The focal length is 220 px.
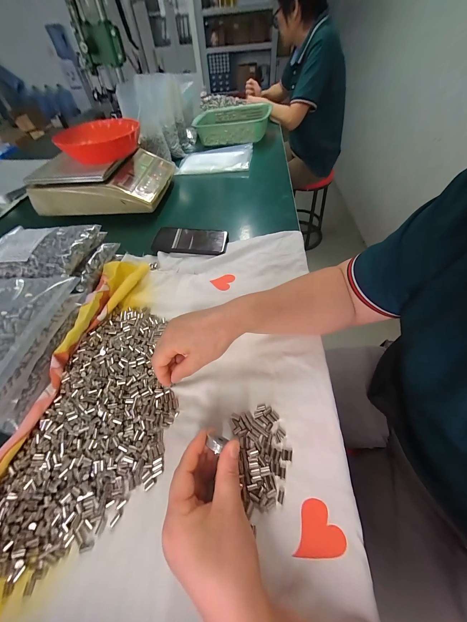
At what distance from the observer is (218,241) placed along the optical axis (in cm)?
48.7

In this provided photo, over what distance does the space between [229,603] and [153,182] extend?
0.746 m

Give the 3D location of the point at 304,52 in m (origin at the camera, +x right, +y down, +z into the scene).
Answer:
(0.290, -1.060, 0.914)

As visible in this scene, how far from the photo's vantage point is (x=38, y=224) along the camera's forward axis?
736mm

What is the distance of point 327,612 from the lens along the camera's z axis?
0.180 m

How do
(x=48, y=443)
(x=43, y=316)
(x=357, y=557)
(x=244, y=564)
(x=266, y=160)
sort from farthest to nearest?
(x=266, y=160), (x=43, y=316), (x=48, y=443), (x=357, y=557), (x=244, y=564)

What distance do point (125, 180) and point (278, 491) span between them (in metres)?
0.708

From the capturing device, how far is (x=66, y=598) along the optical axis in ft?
0.644

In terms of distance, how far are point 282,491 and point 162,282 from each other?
36.1 centimetres

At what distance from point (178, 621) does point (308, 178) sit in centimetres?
153.2

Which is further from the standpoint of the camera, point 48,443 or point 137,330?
point 137,330

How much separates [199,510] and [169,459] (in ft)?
0.299

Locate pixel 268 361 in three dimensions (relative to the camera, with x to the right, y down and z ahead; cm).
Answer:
(4.9, 7.2, 31.8)

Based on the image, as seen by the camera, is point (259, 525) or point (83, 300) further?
point (83, 300)

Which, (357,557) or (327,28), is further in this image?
(327,28)

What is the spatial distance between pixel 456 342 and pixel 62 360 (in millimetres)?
449

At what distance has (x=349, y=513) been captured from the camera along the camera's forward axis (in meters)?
0.218

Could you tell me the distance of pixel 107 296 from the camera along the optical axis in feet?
1.302

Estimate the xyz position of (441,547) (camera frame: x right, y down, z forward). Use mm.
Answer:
(261, 296, 280)

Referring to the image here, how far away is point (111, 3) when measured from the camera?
972mm

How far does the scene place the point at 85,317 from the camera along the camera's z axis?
0.342 metres

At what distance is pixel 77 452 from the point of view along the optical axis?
250 mm

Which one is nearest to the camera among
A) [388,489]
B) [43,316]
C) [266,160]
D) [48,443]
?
[48,443]
